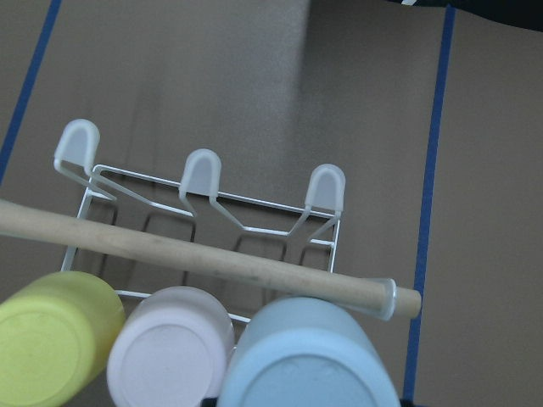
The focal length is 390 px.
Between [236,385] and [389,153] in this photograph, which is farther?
[389,153]

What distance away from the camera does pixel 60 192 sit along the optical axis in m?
0.359

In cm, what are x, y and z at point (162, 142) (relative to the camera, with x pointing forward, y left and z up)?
(37.4, 10.5, 5.7)

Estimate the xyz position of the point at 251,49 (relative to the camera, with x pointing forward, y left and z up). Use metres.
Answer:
(0.398, 0.021, 0.155)

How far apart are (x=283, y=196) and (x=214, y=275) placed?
19.3cm

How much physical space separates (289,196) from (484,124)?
0.701 feet

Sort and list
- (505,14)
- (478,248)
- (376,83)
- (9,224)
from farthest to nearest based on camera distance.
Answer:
(505,14) > (376,83) > (478,248) > (9,224)

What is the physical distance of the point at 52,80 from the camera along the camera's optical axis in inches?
14.91

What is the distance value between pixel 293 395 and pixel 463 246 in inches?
11.74

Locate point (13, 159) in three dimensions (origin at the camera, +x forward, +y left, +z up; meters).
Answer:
(0.362, 0.239, 0.039)

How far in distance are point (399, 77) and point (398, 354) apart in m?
0.270

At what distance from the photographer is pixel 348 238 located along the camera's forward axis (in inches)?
14.46

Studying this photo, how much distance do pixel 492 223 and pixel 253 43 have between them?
29.6 cm

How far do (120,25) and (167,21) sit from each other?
47mm

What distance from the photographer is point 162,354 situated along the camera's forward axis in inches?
7.47

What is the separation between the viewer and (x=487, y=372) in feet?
1.155

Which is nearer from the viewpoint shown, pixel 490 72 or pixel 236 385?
pixel 236 385

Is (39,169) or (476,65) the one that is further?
(476,65)

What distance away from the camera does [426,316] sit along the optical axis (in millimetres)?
358

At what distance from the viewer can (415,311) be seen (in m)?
0.185

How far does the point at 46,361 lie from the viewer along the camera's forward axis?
189mm

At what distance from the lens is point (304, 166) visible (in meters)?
0.378

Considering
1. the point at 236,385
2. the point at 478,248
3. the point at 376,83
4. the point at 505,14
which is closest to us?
the point at 236,385
